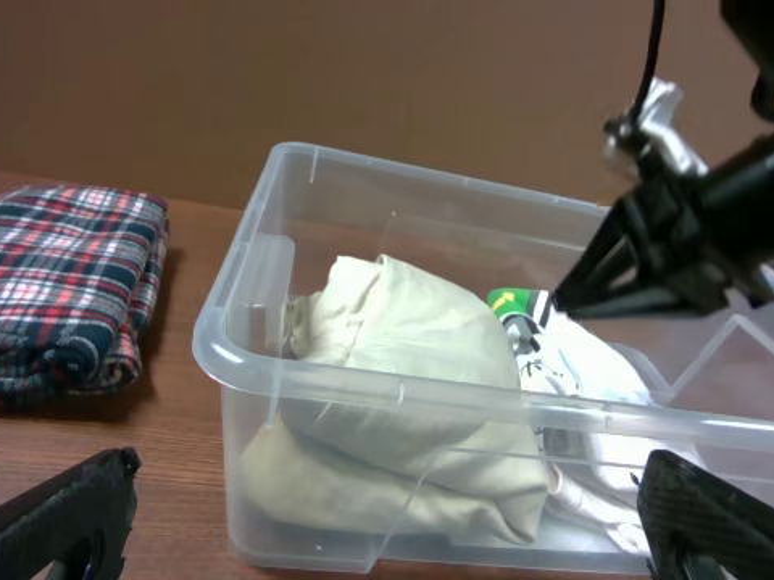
(1) How far are the gripper fingertips from the checked cloth @ [20, 305] in inches? A rough figure will do. Spell it out.
Solution: eleven inches
